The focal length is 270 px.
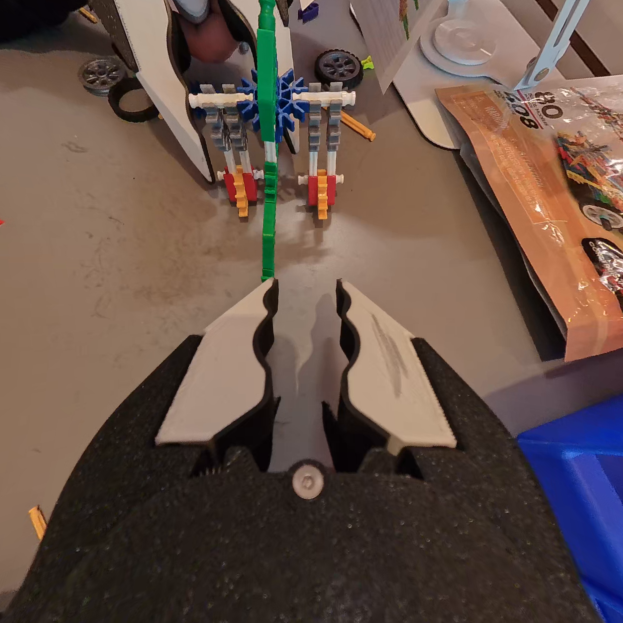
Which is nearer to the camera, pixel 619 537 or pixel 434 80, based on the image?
pixel 619 537

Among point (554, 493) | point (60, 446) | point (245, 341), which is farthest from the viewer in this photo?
point (60, 446)

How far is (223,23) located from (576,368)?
0.339 m

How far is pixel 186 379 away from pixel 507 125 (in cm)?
30.2

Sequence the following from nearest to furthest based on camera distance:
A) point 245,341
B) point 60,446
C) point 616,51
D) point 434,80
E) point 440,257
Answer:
point 245,341 < point 60,446 < point 440,257 < point 434,80 < point 616,51

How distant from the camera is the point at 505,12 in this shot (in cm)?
29.1

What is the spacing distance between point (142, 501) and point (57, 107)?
1.075ft

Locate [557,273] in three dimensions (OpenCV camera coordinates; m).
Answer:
(0.162, -0.025, 0.178)

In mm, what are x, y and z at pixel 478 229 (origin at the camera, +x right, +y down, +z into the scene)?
(132, -65, 213)

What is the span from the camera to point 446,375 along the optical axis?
0.080 metres

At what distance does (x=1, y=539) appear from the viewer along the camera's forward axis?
13.9 centimetres

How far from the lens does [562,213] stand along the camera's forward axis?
19.5 cm

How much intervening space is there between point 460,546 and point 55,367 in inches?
8.66

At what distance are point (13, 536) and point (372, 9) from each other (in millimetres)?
415

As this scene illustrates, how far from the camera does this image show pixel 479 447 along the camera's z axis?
6.2cm

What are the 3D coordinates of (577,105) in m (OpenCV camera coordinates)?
(0.250, -0.194, 0.253)

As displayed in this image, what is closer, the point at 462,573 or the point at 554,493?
the point at 462,573

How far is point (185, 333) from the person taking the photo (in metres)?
0.177

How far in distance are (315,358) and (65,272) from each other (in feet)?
0.597

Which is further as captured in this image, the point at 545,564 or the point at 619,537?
the point at 619,537

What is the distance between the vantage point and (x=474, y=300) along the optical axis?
195 mm

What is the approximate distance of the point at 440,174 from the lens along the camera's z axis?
227 millimetres

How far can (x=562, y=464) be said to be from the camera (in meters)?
0.120
